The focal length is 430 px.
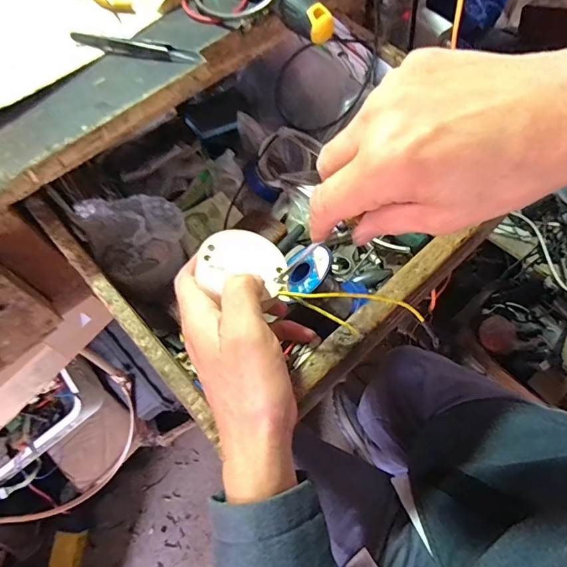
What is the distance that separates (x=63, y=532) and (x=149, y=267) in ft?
2.64

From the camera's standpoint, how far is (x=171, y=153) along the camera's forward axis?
1.455 feet

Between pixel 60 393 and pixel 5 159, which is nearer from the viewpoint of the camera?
pixel 5 159

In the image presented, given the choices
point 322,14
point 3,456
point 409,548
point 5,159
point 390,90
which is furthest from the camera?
point 3,456

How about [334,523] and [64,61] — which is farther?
[334,523]

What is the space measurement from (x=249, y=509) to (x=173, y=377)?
120mm

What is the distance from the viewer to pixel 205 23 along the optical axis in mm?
360

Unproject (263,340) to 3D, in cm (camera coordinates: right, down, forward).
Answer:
(-1.2, 3.3, 24.9)

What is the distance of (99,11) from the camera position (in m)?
0.37

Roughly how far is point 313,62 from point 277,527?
1.534ft

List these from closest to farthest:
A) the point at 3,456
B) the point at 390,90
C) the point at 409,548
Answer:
the point at 390,90, the point at 409,548, the point at 3,456

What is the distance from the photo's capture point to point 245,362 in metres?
0.25

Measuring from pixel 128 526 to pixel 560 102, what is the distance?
108.4cm

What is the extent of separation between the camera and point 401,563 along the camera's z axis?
414mm

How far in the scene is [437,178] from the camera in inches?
7.51

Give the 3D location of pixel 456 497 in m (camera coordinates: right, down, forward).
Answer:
(0.172, 0.212, 0.425)

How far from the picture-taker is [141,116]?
1.094 feet

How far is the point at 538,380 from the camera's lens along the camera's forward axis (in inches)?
30.66

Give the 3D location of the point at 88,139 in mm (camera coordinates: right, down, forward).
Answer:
(-143, -106, 317)

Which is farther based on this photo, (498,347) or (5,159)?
(498,347)

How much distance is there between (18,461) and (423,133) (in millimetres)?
839

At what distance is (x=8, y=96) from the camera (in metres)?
0.33

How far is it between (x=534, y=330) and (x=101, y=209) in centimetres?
75.3
